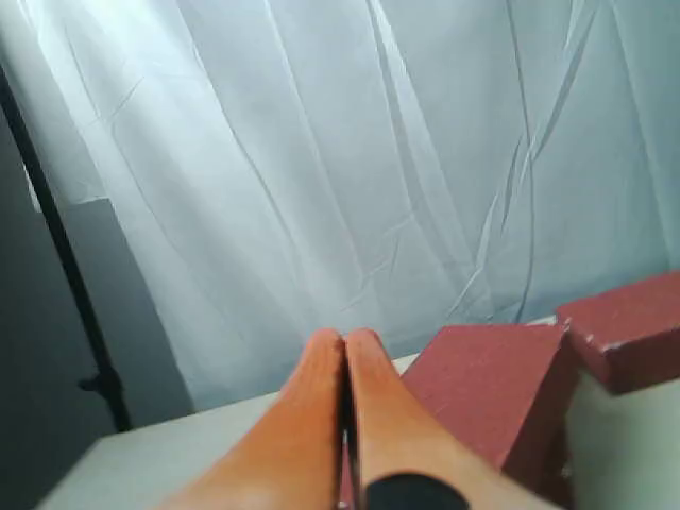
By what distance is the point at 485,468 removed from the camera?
67 mm

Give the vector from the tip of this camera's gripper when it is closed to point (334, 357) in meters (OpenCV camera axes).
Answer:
(-0.002, -0.008, -0.019)

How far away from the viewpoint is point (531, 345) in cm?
45.7

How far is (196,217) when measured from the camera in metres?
0.775

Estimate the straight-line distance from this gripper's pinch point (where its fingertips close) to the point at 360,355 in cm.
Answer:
2.1

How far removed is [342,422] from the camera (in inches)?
3.84

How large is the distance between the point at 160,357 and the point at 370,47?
56.9 cm

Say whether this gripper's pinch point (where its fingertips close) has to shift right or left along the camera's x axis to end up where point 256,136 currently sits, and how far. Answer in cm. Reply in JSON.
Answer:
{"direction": "left", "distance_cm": 11.7}

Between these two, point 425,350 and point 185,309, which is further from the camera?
point 185,309

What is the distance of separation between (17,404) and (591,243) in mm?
885

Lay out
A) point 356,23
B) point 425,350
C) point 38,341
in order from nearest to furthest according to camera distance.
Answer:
point 425,350 < point 356,23 < point 38,341

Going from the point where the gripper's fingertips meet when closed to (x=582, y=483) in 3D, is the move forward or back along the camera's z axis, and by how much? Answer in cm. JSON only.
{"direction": "forward", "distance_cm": 28.2}

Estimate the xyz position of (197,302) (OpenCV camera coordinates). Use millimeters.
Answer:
(-218, 110, 812)

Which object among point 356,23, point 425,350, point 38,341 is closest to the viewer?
point 425,350

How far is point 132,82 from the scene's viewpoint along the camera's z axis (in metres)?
0.728

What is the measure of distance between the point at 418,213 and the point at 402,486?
70.3 cm

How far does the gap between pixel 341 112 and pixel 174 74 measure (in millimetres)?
234

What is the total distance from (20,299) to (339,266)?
48.7 cm

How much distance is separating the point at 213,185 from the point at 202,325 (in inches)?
8.87

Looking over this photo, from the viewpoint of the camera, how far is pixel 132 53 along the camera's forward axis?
71.8cm

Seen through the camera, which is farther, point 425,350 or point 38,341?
point 38,341

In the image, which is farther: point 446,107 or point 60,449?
point 60,449

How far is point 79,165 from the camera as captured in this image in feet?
2.521

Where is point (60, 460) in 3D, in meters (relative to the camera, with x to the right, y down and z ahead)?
(-0.433, 0.358, 0.823)

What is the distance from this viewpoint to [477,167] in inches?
28.95

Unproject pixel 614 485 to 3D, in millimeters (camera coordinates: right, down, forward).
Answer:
(204, 188, 390)

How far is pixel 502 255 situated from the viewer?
2.499 ft
